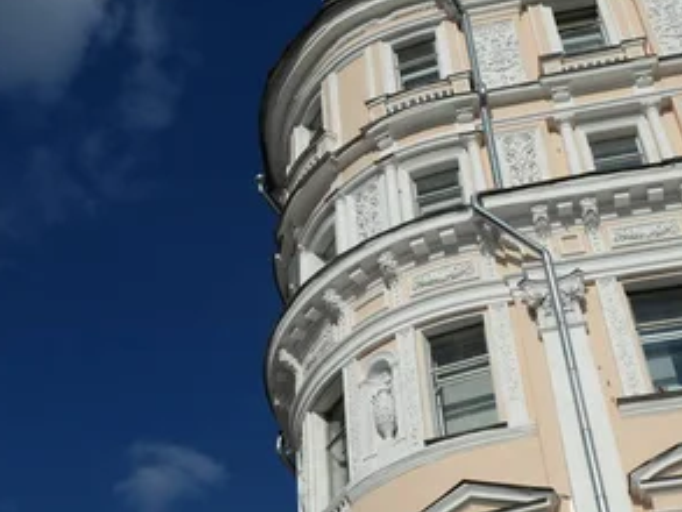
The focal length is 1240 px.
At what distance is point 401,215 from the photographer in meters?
24.4

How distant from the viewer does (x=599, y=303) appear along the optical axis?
21635 millimetres

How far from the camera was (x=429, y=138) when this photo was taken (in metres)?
25.4

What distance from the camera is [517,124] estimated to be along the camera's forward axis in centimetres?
2503

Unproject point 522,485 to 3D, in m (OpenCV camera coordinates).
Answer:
(2.80, 3.55, 19.24)

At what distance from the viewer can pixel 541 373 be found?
20805 mm

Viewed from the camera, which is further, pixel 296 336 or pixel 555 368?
pixel 296 336

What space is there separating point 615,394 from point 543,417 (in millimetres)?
1244

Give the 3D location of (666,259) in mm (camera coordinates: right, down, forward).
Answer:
(5709, 65, 21992)

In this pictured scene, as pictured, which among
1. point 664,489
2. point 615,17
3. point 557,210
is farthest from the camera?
point 615,17

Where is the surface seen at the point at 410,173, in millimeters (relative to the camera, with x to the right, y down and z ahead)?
(1412, -1673, 25279)

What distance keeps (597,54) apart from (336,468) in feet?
33.5

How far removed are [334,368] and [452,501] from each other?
464cm

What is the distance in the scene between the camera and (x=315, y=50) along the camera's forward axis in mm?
29098

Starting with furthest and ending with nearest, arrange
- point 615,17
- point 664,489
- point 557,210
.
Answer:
point 615,17 → point 557,210 → point 664,489

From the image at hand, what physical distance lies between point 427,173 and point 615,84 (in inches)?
165

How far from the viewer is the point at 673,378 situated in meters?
20.9

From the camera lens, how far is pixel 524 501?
61.8 ft

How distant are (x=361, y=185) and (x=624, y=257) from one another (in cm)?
598

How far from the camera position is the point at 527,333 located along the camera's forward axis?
70.3 feet

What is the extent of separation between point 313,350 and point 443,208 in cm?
377

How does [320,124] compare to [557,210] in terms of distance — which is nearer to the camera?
[557,210]

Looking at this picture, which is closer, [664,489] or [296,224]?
[664,489]
